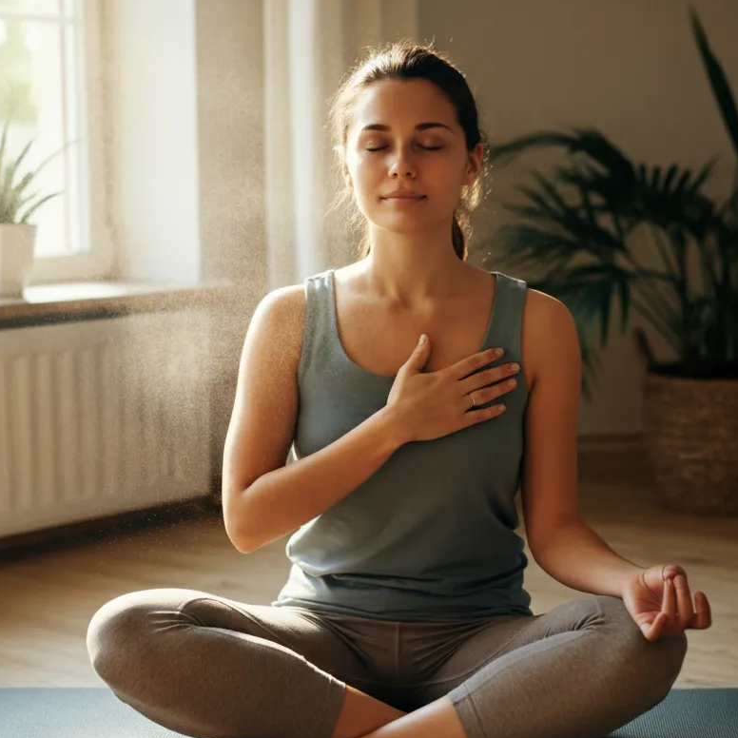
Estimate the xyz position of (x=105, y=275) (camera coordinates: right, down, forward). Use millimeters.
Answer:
(-630, -223, 3591)

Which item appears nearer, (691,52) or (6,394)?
(6,394)

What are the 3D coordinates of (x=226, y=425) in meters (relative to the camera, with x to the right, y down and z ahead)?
(-0.33, 0.13, 3.51)

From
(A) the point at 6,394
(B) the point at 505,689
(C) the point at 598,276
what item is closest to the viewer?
(B) the point at 505,689

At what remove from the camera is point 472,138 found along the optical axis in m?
1.85

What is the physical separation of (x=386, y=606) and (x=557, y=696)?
0.26 meters

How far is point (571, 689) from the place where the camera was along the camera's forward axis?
64.3 inches

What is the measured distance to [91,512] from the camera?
326 cm

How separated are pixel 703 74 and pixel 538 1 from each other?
21.0 inches

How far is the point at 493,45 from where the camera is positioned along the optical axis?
4149mm

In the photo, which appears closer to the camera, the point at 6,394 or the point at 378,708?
the point at 378,708

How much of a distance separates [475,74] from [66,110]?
1.20 meters

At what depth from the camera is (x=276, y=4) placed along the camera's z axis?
135 inches

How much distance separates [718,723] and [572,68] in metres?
2.61

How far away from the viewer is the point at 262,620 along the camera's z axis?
176cm

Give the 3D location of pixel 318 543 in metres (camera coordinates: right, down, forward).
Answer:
(-0.06, 0.21, 1.84)

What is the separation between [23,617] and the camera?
261cm

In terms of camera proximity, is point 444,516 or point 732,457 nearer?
point 444,516

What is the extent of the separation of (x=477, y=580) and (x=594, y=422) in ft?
8.39

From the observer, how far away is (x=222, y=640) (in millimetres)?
1655

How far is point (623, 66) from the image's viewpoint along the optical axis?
14.0 ft

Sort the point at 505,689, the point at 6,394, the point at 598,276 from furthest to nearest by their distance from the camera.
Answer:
the point at 598,276, the point at 6,394, the point at 505,689

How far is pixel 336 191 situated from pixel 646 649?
80.2 inches
